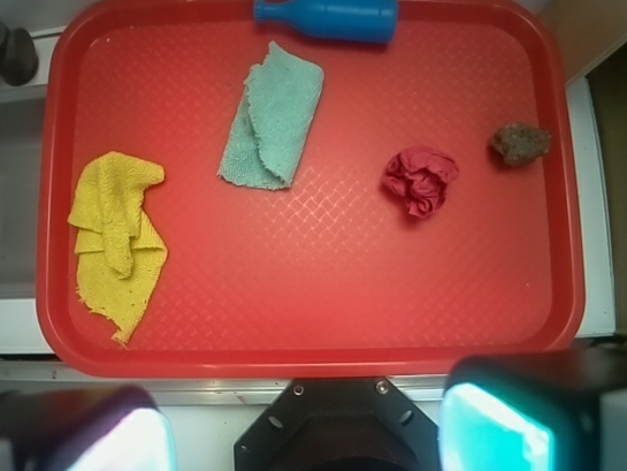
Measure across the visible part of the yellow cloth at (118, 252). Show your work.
Actual size ≈ 14.1 cm
Edges: (114, 151), (122, 344)
Apparent size = √((122 − 114)² + (344 − 151)²) = 193 px
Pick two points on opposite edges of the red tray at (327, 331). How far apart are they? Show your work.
Actual size ≈ 41.0 cm
Edges: (41, 187), (574, 187)
Apparent size = 574 − 41 = 533 px
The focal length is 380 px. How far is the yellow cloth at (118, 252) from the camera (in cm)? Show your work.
Distance = focal length × actual size ÷ apparent size = 380 × 14.1 ÷ 193 = 27.8 cm
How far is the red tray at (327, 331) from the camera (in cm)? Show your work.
Distance = focal length × actual size ÷ apparent size = 380 × 41.0 ÷ 533 = 29.2 cm
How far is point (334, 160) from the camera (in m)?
0.295
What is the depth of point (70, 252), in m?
0.283
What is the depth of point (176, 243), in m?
0.288
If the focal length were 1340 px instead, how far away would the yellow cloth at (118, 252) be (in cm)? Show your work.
Distance = focal length × actual size ÷ apparent size = 1340 × 14.1 ÷ 193 = 97.9 cm
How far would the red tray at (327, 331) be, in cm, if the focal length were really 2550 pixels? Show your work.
Distance = focal length × actual size ÷ apparent size = 2550 × 41.0 ÷ 533 = 196.2 cm
